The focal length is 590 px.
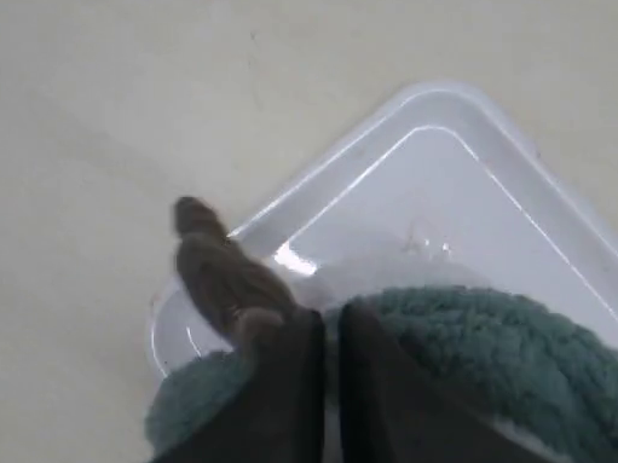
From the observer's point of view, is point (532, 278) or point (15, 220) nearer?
point (532, 278)

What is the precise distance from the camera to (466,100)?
0.264 metres

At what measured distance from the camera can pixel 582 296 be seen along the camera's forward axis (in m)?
0.253

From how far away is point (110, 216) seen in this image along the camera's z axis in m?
0.285

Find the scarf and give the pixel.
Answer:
(527,351)

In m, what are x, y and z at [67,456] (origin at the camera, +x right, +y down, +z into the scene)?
(-0.111, 0.103, 0.280)

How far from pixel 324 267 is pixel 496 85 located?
0.365 ft

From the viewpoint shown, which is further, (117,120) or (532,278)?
(117,120)

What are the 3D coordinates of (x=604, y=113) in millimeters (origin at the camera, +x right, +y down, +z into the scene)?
(126, -51, 256)

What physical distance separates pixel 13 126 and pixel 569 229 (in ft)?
0.869

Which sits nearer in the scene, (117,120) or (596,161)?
(596,161)

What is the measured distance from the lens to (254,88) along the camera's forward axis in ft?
0.916

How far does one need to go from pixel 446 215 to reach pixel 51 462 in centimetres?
21.3

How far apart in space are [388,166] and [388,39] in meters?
0.059

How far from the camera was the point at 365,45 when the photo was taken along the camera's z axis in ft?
0.895

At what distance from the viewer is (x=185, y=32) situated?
0.286m

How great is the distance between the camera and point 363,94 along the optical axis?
27.2cm

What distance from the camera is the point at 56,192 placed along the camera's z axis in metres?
0.290
